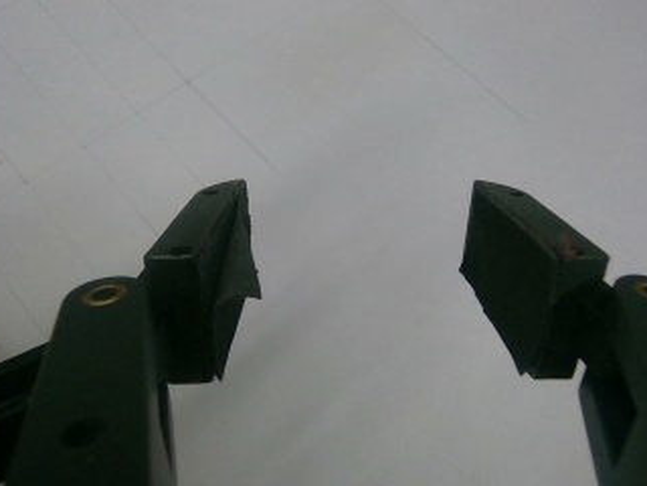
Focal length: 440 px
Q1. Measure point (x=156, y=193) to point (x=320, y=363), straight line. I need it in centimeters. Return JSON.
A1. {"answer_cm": 10.9}

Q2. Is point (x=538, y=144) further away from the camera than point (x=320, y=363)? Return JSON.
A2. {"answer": true}

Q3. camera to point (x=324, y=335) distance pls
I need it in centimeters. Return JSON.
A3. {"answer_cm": 18.6}

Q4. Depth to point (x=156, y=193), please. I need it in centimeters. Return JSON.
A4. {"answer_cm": 20.7}

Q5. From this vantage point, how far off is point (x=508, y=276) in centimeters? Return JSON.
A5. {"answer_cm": 9.2}

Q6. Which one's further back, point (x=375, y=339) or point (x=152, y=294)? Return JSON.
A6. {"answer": "point (x=375, y=339)"}

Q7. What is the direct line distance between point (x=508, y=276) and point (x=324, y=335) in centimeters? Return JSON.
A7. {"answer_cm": 10.7}

